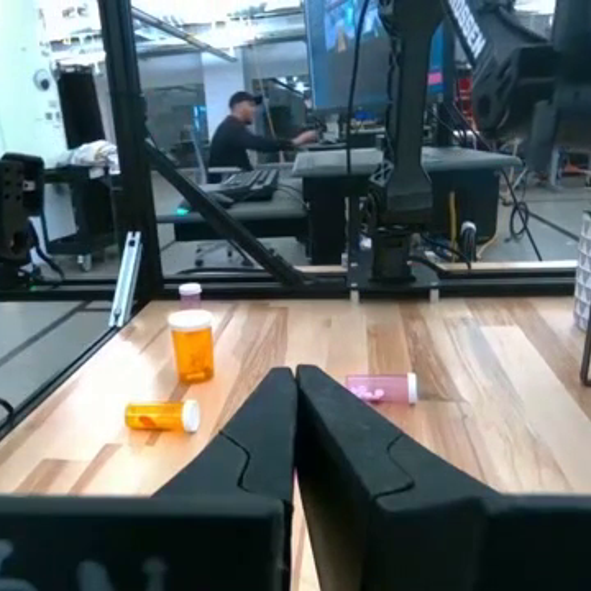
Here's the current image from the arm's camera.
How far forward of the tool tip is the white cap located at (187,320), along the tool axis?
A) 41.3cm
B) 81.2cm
A
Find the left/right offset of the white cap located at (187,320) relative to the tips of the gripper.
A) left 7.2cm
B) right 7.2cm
A
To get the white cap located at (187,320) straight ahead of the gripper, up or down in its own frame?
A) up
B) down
B
